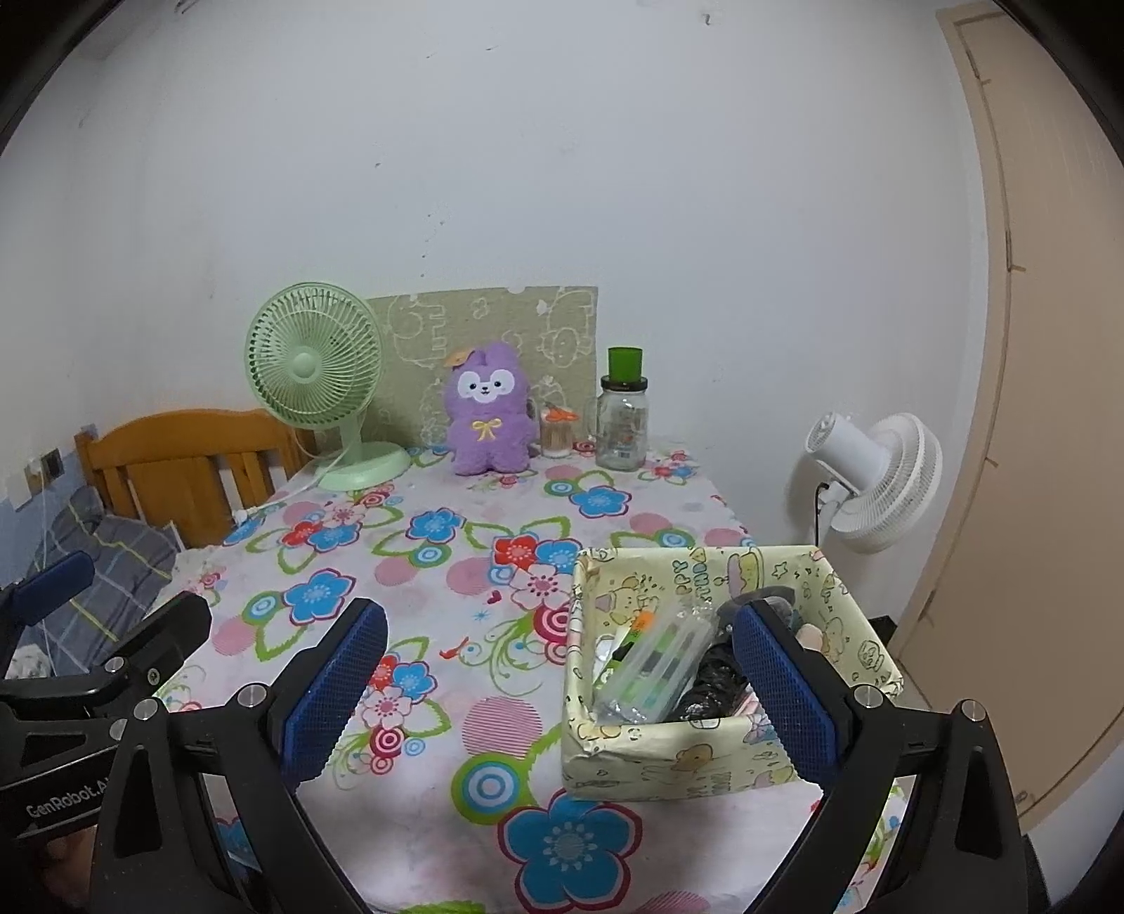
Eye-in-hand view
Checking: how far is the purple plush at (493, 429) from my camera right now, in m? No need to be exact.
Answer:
0.66
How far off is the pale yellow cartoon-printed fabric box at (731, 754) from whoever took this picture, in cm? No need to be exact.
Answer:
17
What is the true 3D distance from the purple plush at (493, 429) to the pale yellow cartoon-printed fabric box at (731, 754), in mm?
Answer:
560
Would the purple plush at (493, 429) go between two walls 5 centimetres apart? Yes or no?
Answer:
No
